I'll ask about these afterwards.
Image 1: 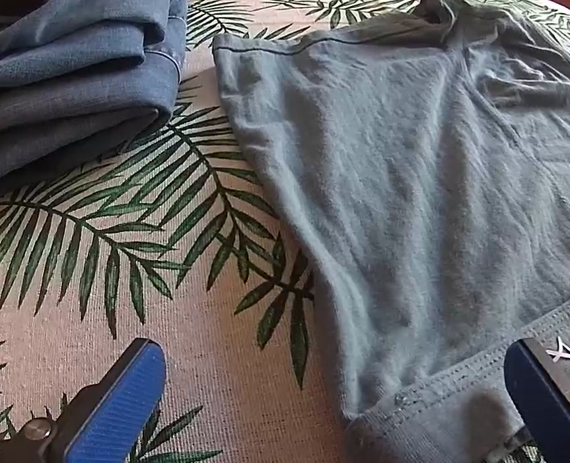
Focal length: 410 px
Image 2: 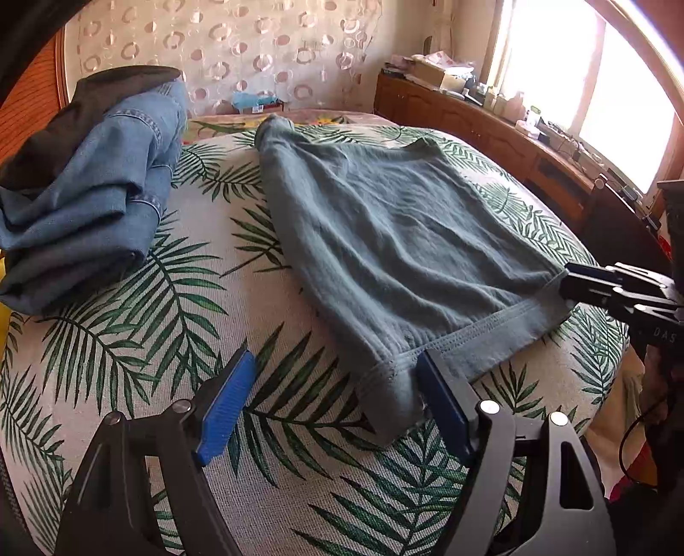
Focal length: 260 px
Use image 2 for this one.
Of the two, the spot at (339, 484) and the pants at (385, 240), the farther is the pants at (385, 240).
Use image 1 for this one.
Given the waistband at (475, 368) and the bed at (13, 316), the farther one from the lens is the bed.
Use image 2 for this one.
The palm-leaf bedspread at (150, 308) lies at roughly 13.0 cm from the camera.
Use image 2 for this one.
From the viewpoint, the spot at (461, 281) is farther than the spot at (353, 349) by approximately 3.2 cm.
